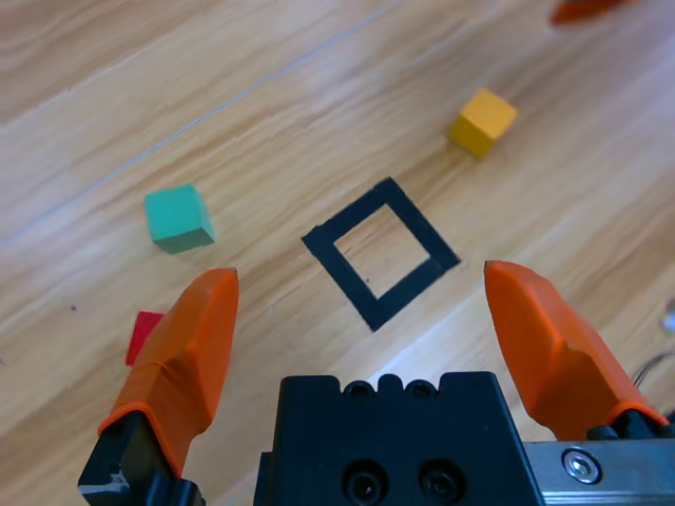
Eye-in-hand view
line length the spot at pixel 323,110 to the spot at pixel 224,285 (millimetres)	317
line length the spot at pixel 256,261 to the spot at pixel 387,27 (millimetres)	281
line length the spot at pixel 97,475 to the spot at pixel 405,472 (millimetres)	52
